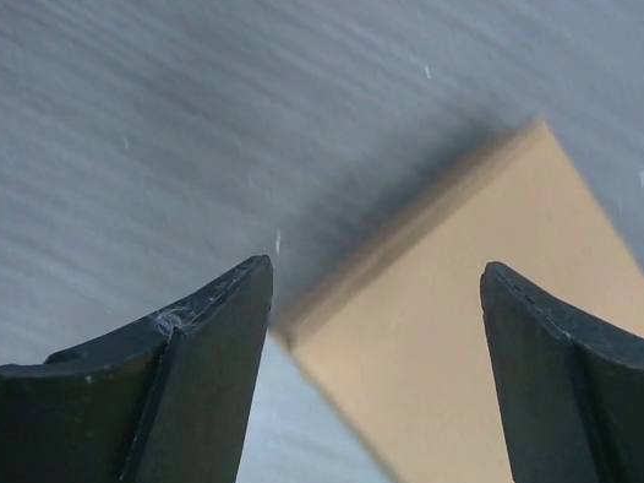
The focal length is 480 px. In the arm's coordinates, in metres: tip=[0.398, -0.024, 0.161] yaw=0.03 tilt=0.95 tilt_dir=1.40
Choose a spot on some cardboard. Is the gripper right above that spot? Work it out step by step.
Cardboard: pixel (391, 341)
Going straight down, the gripper lands at: (305, 244)
Error right in the image ≈ 0.037 m
Error up in the image ≈ -0.046 m
Image right, in the arm's axes = (cos(yaw), sin(yaw)) = (cos(0.03), sin(0.03)) = (1.000, 0.030)
Image up, in the arm's axes = (-sin(yaw), cos(yaw)) = (-0.030, 1.000)
Move = error right * image right + error up * image up = 0.037 * (1.000, 0.030) + (-0.046) * (-0.030, 1.000) = (0.038, -0.045) m
Target = tip + move = (0.398, -0.024) + (0.038, -0.045) = (0.436, -0.069) m
Length of the move = sqrt(0.038^2 + (-0.045)^2) = 0.059 m
Lined up (within 0.02 m)? 0.059 >= 0.02, so no
